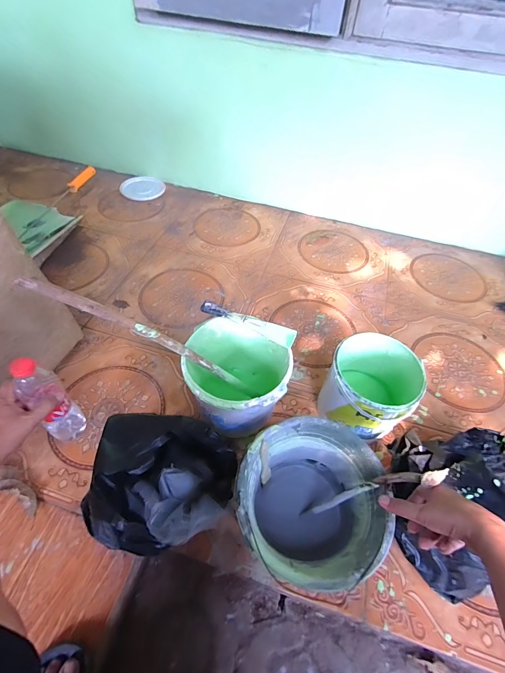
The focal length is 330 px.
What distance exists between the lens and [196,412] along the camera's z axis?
0.778 meters

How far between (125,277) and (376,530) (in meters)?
0.923

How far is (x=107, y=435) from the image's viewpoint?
0.587 m

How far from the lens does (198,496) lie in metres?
0.598

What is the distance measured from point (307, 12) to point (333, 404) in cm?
100.6

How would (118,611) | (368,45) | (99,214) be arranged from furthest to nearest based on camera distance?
(99,214), (368,45), (118,611)

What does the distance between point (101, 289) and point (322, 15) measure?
956 mm

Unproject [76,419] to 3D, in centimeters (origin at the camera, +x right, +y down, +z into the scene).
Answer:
(-35.2, 16.6, 66.5)

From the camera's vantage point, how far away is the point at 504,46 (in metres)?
0.872

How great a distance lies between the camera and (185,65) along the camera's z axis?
1.272 meters

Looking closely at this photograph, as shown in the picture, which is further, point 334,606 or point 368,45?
point 368,45

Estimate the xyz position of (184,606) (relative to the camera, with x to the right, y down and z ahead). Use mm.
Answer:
(-119, 470, 579)

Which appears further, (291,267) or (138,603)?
(291,267)

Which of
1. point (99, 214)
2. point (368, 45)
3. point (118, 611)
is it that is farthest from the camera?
point (99, 214)

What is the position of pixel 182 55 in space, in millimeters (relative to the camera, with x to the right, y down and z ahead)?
(-266, -1058, 1255)

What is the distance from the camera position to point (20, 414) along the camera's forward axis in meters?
0.510

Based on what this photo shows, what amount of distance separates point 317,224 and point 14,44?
57.35 inches

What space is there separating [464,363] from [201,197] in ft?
3.671

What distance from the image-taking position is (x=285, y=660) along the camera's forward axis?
0.547 metres

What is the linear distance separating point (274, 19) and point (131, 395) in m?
1.068

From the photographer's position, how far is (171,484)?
581mm

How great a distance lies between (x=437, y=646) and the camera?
0.541 m
